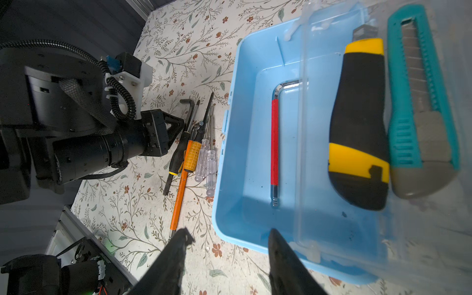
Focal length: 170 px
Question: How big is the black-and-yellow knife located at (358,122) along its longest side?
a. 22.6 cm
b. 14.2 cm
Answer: b

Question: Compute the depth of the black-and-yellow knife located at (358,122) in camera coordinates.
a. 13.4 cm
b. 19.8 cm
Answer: a

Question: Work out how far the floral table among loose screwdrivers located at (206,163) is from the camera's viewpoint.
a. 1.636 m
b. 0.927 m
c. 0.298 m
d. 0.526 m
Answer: c

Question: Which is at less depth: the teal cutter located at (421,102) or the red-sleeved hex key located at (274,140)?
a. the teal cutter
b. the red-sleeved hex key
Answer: a

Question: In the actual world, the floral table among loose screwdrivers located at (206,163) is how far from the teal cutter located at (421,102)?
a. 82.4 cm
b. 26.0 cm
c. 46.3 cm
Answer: b

